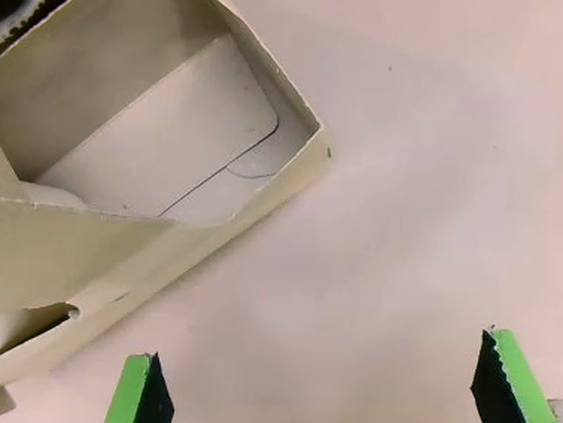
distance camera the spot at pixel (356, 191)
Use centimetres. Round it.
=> 24 cm.
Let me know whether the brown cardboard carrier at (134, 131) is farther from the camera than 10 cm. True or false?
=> True.
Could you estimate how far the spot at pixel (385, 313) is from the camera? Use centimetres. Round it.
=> 23 cm.
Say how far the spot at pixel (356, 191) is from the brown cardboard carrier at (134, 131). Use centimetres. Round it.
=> 11 cm.
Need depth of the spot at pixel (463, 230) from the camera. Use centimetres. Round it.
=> 23 cm.
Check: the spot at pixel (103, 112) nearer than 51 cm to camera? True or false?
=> True.
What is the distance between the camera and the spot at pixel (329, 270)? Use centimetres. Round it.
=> 24 cm.
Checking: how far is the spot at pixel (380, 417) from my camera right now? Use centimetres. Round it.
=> 23 cm.
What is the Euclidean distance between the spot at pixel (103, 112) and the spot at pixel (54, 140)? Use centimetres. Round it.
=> 3 cm.
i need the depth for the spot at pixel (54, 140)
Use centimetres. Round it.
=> 24 cm.
